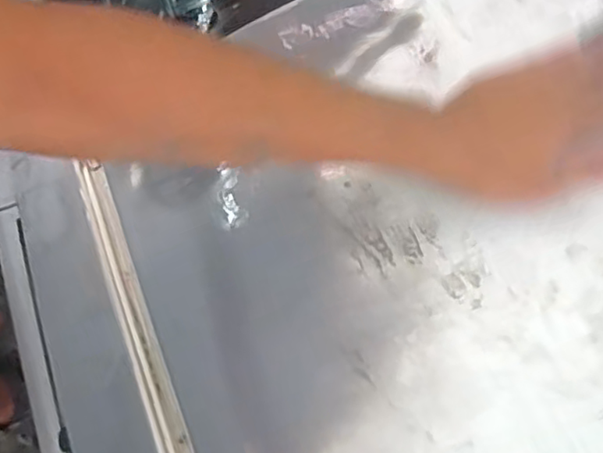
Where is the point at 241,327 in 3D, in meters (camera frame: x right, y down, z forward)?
(-0.042, 0.071, 0.449)

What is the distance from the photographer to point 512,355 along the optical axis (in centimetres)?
39.6

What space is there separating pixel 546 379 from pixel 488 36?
25.5 centimetres

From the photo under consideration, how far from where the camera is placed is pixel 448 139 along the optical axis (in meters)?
0.372

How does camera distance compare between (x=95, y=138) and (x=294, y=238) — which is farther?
(x=294, y=238)

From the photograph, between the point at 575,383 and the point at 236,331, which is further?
the point at 236,331

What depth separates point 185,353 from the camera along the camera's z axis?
454mm

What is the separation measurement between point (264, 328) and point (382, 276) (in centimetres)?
9.1

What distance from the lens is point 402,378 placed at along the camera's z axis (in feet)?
1.350

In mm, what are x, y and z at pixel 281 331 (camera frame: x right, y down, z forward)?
(-13, 73, 441)

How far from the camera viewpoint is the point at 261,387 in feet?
1.424

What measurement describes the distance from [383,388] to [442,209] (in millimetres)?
128

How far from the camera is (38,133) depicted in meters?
0.291

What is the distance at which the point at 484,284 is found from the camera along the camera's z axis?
413mm

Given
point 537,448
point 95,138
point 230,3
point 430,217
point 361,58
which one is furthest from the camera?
point 230,3

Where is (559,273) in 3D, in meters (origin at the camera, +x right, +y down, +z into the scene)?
(0.170, 0.031, 0.404)

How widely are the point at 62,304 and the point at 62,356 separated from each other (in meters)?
0.040

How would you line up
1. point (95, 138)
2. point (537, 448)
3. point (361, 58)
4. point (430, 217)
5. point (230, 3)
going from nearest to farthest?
point (95, 138)
point (537, 448)
point (430, 217)
point (361, 58)
point (230, 3)

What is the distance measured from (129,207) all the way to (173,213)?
0.036 metres

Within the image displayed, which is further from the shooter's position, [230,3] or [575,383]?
[230,3]

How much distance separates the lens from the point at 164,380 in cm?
46.9

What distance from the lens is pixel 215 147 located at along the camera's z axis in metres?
0.337
